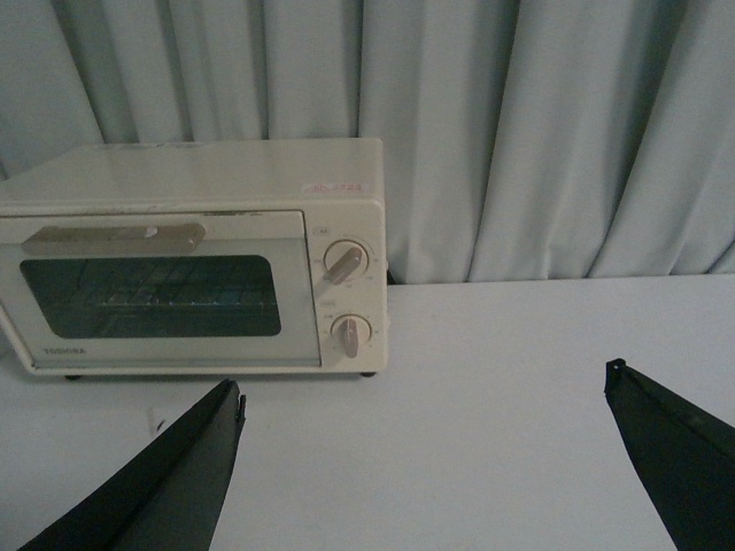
Q: What is the direct line distance between the surface at (703, 265) and the surface at (644, 51)? [centimeters] Digits only.
A: 30.9
Q: Depth to the surface at (111, 64), please. [centimeters] Digits only.
A: 45.4
Q: What's the z-distance of the surface at (703, 265) from the camera? [centimeters] Digits only.
A: 60.0
Q: Does the surface at (644, 51) lie farther from the camera than the surface at (492, 240)?
A: no
Q: Identify the one closer to the camera: the surface at (459, 305) or the surface at (574, 125).
A: surface at (574, 125)
Q: What's the distance from my viewpoint to the surface at (71, 216)? [centimeters] Digits only.
A: 33.3
